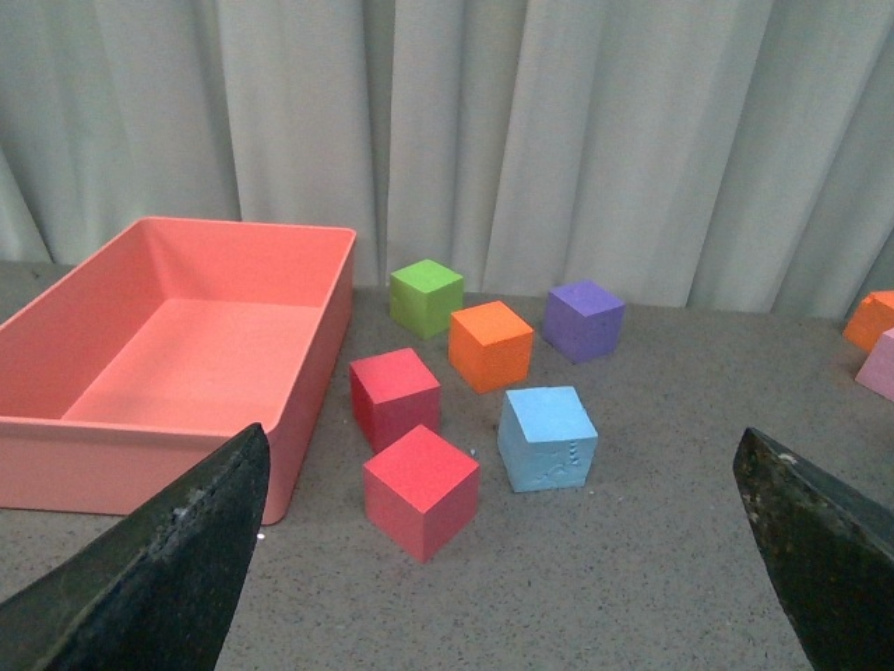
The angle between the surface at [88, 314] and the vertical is 2°.
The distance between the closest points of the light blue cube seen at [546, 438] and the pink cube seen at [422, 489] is 4 cm.
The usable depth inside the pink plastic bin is 10 cm.
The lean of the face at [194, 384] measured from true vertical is 89°.
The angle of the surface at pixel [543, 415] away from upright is 88°.
